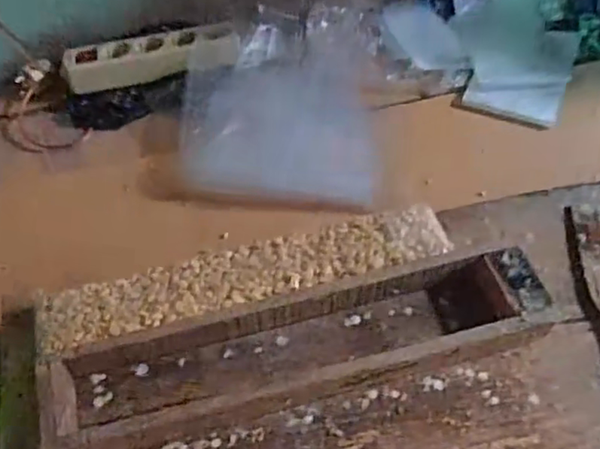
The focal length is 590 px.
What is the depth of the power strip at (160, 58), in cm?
79.5
